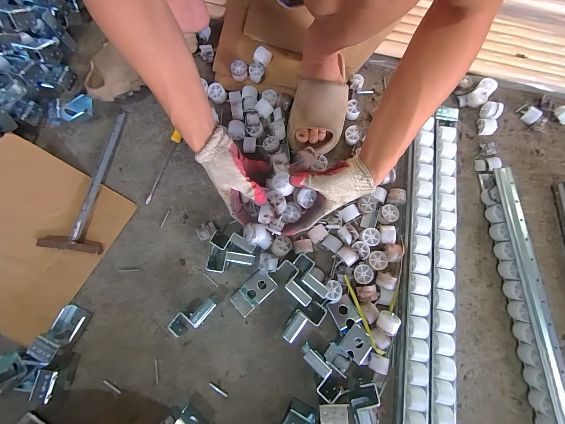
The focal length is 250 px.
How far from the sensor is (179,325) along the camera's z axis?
44.7 centimetres

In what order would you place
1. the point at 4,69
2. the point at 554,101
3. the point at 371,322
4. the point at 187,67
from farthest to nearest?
the point at 554,101 > the point at 4,69 > the point at 371,322 > the point at 187,67

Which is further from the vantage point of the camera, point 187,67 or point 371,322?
point 371,322

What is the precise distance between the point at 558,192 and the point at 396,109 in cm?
46.0

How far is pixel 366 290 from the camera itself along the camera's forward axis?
17.23 inches

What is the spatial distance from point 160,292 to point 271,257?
220mm

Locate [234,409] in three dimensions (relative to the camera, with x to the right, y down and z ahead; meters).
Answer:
(-0.082, 0.334, 0.416)

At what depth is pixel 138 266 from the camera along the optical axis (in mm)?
469

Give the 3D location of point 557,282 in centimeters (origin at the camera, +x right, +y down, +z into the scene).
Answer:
(52.9, 13.5, 47.3)

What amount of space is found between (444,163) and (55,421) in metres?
0.83

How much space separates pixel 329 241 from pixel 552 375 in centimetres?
41.1

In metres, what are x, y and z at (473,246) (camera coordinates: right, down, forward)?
(0.379, 0.069, 0.489)

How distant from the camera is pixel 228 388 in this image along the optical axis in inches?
16.76

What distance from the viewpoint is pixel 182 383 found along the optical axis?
1.408 feet

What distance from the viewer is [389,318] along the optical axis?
42.0 centimetres

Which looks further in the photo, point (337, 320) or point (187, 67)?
point (337, 320)

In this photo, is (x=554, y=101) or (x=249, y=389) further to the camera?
(x=554, y=101)

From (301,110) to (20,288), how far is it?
0.61 meters

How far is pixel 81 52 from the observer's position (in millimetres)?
568

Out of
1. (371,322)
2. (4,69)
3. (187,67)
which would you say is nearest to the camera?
(187,67)

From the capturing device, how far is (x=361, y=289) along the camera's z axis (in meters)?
0.44

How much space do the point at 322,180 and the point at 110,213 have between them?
449mm

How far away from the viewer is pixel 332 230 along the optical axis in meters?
0.49
